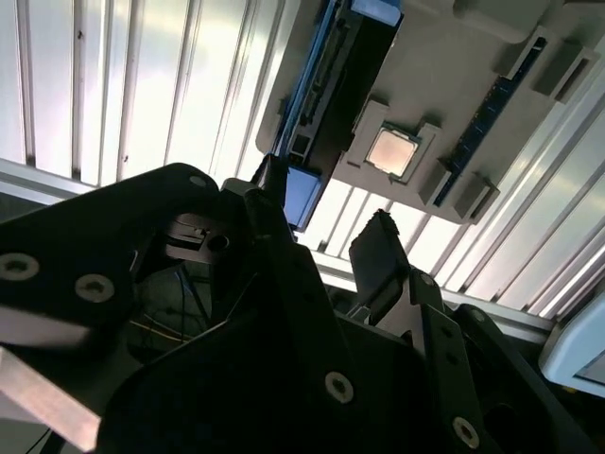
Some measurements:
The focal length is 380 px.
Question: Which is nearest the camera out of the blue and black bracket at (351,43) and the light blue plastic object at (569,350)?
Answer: The blue and black bracket.

